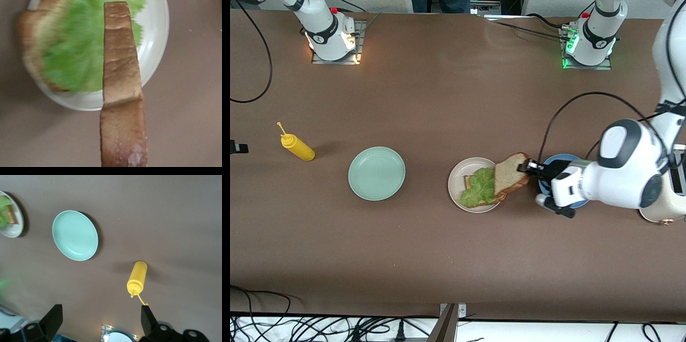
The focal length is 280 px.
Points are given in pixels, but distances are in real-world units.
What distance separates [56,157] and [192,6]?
315mm

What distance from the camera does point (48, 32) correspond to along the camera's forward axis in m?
0.288

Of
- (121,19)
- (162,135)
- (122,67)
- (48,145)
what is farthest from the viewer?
(162,135)

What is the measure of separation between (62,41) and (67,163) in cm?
19.5

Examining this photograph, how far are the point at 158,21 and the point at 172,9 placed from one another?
0.051 metres

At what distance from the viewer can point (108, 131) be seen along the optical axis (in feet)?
0.414

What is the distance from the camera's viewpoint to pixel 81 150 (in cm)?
42.6

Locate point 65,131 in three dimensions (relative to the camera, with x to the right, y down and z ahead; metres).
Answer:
(-0.061, 0.064, 0.398)

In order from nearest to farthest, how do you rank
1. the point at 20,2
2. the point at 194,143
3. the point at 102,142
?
the point at 102,142 → the point at 20,2 → the point at 194,143

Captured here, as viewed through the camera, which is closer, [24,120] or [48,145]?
[24,120]

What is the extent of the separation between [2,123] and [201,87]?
0.365 meters

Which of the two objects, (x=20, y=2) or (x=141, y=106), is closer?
(x=141, y=106)

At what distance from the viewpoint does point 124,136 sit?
0.411ft

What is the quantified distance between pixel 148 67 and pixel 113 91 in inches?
11.09

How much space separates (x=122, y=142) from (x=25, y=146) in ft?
0.906

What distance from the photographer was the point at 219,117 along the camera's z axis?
626 millimetres

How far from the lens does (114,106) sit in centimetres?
13.3

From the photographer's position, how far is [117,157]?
12.4 cm

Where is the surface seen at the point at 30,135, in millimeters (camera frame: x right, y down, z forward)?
(-98, 64, 371)

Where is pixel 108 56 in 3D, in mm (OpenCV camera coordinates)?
(-1, -15, 160)

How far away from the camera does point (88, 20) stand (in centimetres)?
31.2

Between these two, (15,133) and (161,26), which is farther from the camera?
(161,26)

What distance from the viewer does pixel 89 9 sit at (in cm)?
31.0
